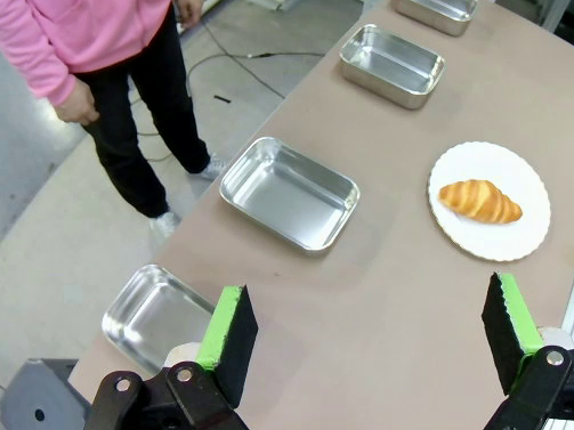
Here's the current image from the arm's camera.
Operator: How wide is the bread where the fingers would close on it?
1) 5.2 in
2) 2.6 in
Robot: 2
